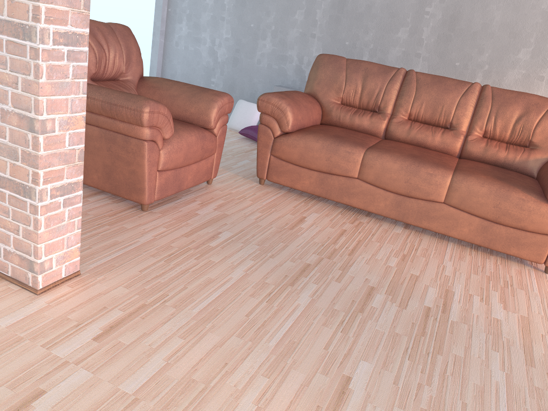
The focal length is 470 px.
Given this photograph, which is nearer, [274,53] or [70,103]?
[70,103]

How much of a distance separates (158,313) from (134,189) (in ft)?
3.25

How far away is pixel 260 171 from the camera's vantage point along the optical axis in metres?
3.40

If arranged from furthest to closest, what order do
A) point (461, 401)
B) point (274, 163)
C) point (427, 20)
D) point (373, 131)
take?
point (427, 20)
point (373, 131)
point (274, 163)
point (461, 401)

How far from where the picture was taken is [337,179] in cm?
319

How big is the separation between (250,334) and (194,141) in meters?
1.42

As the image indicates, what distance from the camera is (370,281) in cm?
233

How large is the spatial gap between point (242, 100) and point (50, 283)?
3579 millimetres

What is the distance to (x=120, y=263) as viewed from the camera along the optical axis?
207cm

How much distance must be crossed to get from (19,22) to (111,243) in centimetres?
106

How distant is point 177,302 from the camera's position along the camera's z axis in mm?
1863

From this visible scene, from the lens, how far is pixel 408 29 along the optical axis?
4.39 metres

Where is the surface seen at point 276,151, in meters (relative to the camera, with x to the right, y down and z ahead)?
(0.02, -0.38, 3.29)

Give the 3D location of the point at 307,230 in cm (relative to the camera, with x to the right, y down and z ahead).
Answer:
(20, 15, 279)

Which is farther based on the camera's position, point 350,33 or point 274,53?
point 274,53

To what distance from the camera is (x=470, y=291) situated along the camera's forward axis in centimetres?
242

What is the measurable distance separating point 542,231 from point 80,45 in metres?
2.58

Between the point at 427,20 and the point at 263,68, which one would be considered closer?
the point at 427,20

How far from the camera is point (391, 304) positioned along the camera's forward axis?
2.15 metres

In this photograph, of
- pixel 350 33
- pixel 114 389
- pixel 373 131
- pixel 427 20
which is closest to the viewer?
pixel 114 389

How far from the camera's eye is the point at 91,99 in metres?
2.43

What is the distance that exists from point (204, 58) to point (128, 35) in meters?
2.26

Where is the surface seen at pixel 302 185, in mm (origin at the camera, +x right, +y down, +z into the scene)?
(196, -136, 3302)
